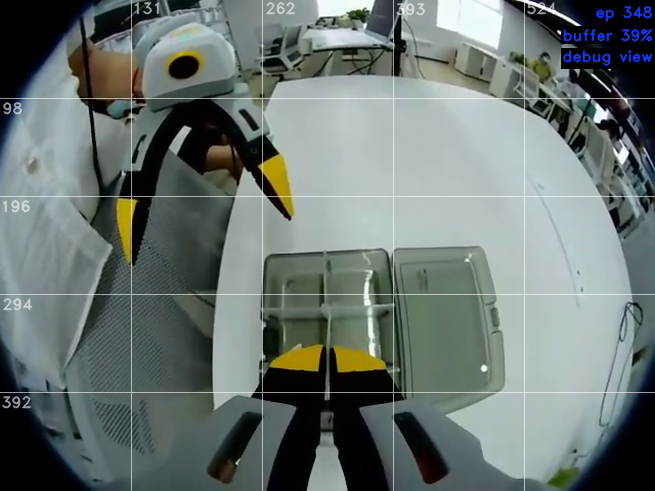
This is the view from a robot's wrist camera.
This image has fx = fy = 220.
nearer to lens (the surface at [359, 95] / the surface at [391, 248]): The surface at [391, 248]
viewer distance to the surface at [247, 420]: 5 centimeters
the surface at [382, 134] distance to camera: 35 centimeters
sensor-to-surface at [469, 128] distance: 36 centimeters
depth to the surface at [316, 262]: 21 centimeters
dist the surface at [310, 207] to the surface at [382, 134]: 21 centimeters
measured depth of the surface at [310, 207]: 28 centimeters
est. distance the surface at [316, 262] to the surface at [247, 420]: 17 centimeters
